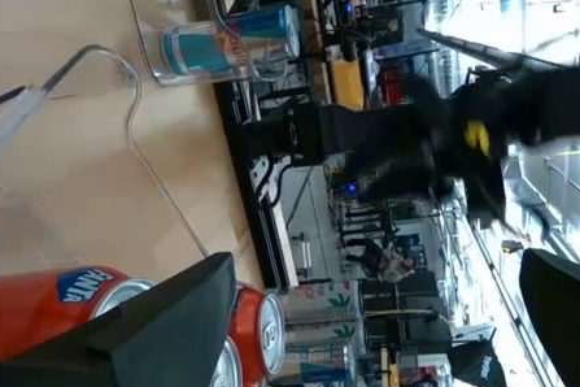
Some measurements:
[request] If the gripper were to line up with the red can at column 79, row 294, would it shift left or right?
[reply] left
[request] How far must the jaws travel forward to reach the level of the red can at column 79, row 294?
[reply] 0.4 inches
